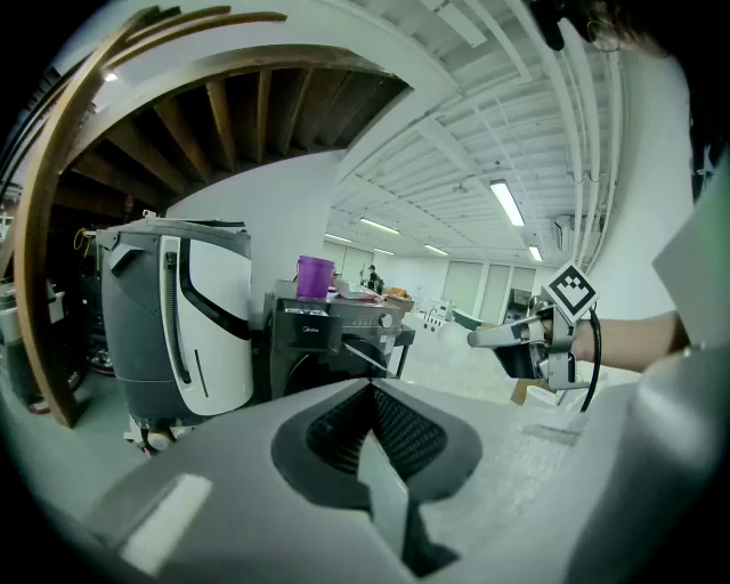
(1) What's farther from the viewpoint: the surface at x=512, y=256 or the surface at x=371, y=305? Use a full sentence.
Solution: Depth comparison of the surface at x=512, y=256 and the surface at x=371, y=305: the farther is the surface at x=512, y=256.
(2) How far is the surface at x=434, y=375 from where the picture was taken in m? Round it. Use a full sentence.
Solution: Relative to the camera, the surface at x=434, y=375 sits at a depth of 2.3m.
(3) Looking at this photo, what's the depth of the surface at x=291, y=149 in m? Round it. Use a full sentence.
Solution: The depth of the surface at x=291, y=149 is 1.5m.
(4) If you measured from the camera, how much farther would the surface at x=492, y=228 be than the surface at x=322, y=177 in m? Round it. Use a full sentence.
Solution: From the camera, the surface at x=492, y=228 is more distant than the surface at x=322, y=177 by 1.3m.
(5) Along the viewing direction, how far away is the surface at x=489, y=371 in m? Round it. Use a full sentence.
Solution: The camera's distance to the surface at x=489, y=371 comes out to 2.7m.
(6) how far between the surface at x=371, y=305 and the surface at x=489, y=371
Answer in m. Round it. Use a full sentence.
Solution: The surface at x=489, y=371 lies at a distance from the surface at x=371, y=305 of about 3.3m.
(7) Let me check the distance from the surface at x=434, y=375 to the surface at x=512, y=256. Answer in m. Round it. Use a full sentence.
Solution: The distance of the surface at x=434, y=375 from the surface at x=512, y=256 is about 4.4m.
